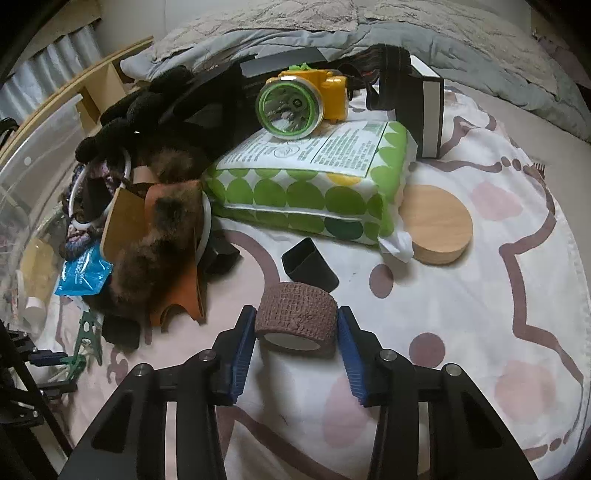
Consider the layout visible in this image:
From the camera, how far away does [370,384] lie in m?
0.07

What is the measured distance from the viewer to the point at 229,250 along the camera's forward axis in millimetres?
165

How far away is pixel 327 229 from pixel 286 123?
86 mm

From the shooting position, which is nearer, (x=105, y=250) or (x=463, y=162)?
(x=105, y=250)

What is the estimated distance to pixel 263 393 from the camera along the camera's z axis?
11.6cm

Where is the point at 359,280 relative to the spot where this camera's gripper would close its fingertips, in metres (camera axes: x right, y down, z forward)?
(0.039, -0.019, 0.016)

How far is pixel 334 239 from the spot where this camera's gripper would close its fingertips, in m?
0.07

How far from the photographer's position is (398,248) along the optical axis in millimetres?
120

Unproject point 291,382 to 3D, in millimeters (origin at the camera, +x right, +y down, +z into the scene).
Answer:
(-3, 75, 118)

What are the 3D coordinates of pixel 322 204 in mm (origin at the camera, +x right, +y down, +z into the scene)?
(16, -31, 142)

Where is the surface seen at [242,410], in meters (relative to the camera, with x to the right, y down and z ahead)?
(-0.033, 0.095, 0.111)

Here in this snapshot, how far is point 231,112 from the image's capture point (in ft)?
0.56

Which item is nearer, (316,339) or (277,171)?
(316,339)

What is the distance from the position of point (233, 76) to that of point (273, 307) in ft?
0.62

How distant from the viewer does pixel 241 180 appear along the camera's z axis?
160 millimetres

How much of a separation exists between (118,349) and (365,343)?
19.8 cm

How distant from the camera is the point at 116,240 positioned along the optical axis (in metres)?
0.12

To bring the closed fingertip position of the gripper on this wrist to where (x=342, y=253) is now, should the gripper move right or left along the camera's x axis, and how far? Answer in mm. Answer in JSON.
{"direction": "right", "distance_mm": 31}

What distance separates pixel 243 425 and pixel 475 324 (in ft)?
0.52

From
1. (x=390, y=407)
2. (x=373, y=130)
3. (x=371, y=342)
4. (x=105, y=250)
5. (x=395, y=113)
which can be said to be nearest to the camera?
(x=390, y=407)

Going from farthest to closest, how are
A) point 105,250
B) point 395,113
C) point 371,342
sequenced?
point 395,113 → point 105,250 → point 371,342

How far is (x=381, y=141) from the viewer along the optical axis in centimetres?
13.8

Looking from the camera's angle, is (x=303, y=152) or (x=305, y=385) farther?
(x=303, y=152)

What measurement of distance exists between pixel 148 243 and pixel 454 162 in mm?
281

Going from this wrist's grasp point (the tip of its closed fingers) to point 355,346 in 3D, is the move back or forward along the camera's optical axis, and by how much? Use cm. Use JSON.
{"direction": "back", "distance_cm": 4.4}

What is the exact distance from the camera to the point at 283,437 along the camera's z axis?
100mm

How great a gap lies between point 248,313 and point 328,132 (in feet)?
0.46
